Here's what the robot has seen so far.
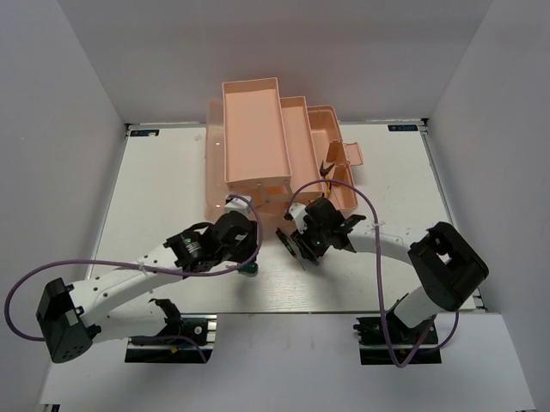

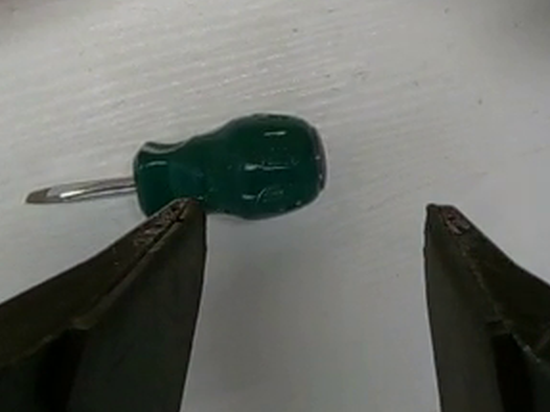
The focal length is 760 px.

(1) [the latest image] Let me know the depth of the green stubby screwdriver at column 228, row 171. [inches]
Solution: 9.5 in
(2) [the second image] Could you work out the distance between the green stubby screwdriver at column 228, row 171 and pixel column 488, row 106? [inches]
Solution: 4.1 in
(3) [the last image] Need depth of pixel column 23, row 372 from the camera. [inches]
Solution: 2.9 in
